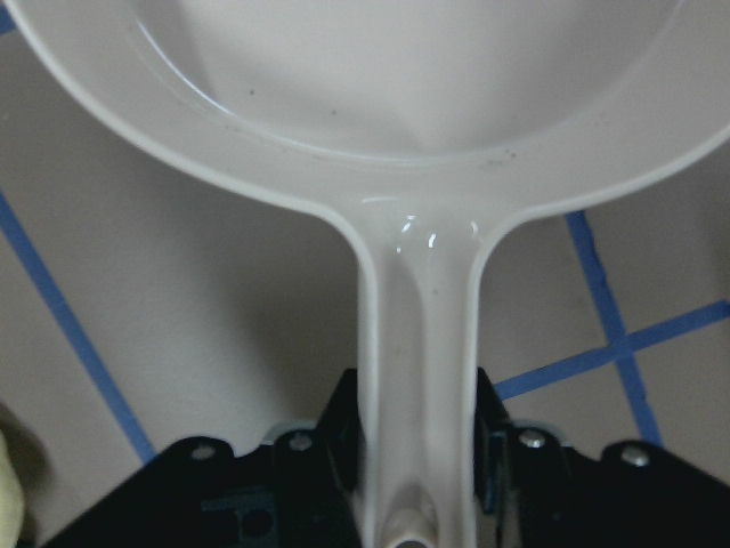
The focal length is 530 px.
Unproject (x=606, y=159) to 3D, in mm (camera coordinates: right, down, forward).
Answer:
(68, -33, 156)

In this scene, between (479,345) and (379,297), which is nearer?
(379,297)

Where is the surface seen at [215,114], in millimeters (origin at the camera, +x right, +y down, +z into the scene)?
(-53, -52, 176)

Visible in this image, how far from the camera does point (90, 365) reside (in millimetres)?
257

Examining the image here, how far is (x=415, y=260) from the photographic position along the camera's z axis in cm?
14.3

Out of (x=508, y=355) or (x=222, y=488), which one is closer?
(x=222, y=488)

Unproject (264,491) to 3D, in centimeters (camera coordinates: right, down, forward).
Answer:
(-1.9, 3.9, 9.4)

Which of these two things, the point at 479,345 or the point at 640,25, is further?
the point at 479,345

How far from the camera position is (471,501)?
0.127 meters

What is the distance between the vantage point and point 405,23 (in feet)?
0.590

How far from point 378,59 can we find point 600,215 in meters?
0.128

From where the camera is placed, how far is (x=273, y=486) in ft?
0.311

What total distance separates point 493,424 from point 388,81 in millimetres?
120

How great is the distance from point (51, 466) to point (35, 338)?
68 mm

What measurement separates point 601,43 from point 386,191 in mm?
92

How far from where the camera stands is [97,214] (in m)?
0.240

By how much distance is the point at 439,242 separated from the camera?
14.3 cm

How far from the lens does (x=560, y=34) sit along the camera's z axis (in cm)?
17.8

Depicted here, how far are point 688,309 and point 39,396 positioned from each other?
0.317 meters

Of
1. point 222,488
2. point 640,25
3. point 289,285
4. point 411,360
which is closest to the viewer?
point 222,488

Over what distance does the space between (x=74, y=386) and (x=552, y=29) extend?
0.260 m

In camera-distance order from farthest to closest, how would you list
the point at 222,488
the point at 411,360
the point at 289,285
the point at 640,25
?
the point at 289,285 > the point at 640,25 > the point at 411,360 > the point at 222,488

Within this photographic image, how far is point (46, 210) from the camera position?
0.240 m
